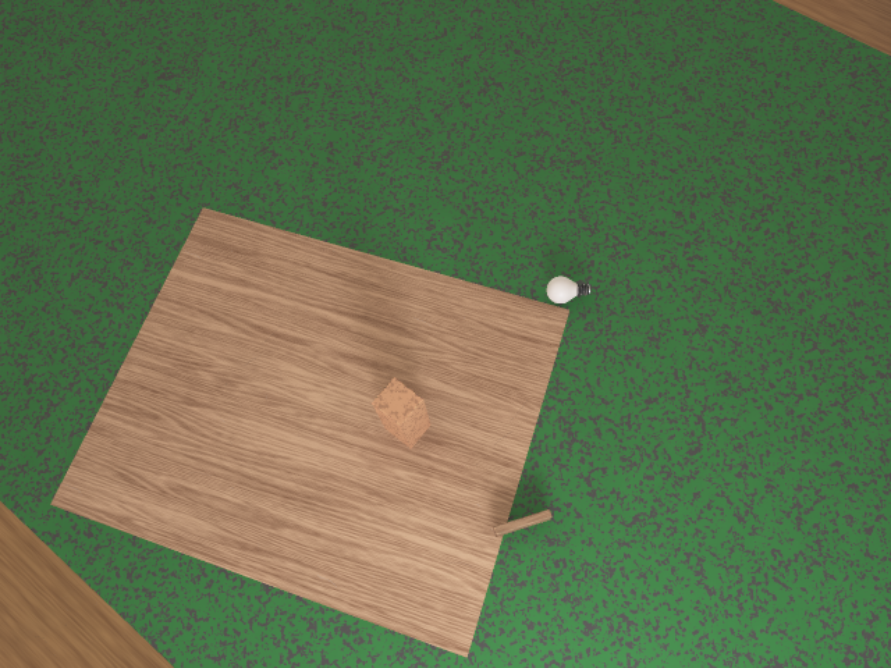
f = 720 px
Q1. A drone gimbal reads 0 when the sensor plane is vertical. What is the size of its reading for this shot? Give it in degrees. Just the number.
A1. 69

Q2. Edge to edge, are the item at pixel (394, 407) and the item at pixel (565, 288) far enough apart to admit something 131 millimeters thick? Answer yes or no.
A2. Yes

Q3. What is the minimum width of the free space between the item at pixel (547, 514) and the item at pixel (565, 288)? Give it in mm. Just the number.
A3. 232

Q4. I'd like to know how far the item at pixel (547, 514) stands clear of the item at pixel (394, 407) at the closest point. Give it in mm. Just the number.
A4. 121

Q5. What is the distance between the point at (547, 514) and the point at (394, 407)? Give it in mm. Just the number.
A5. 190

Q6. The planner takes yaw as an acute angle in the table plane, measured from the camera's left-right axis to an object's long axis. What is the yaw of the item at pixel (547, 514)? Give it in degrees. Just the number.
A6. 17

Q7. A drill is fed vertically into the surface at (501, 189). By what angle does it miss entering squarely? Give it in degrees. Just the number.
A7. 0

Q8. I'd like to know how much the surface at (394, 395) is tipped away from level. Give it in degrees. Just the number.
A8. 0

